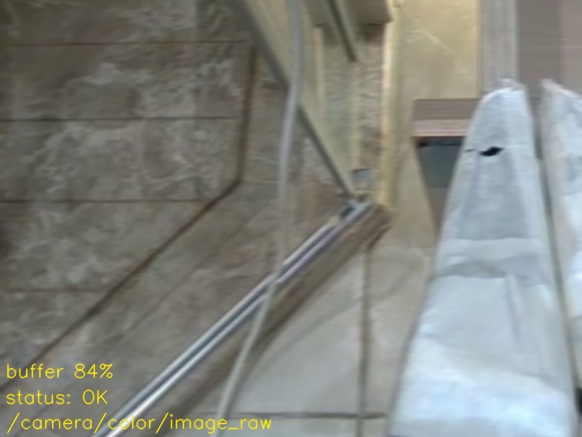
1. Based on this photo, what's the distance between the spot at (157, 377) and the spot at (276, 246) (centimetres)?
13.1 cm
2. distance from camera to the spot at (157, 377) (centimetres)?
65.2 cm
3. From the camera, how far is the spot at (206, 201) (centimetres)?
70.6 cm
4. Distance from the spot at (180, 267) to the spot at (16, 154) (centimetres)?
18.1 cm
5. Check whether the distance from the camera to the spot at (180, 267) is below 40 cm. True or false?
false
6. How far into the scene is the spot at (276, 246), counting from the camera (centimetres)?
67.1 cm
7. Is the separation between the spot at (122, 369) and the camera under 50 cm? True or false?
false
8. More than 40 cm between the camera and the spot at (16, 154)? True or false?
true
